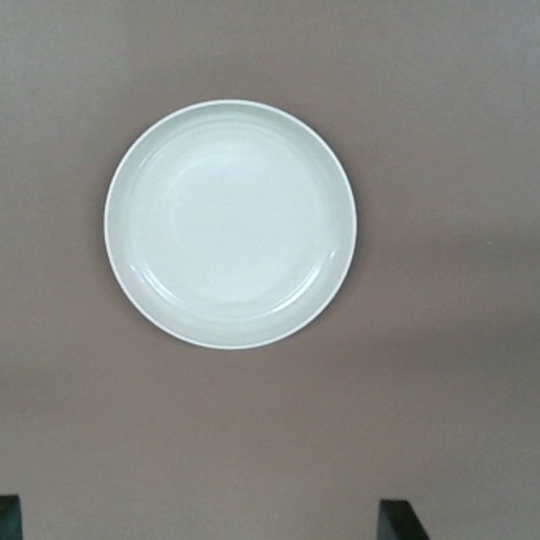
Q1. To get the tool pointing straight at the plate at (232, 207), which way do I go and by how much?
(a) right by 0.004 metres and up by 0.089 metres (b) right by 0.004 metres and down by 0.089 metres
A1. a

Q2. Tell me the along-axis distance from the gripper's tips to the plate at (232, 207).
(a) 0.340 metres (b) 0.183 metres
A2. a

